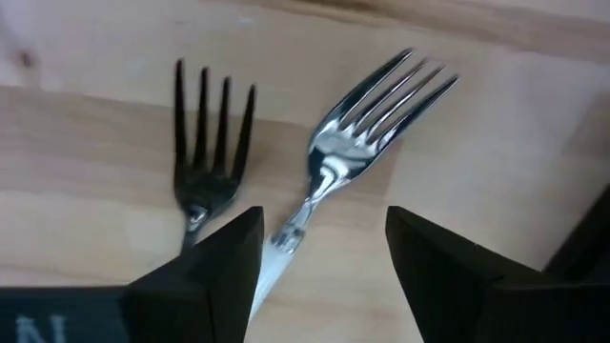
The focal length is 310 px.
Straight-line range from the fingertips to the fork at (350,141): 2.9 cm.
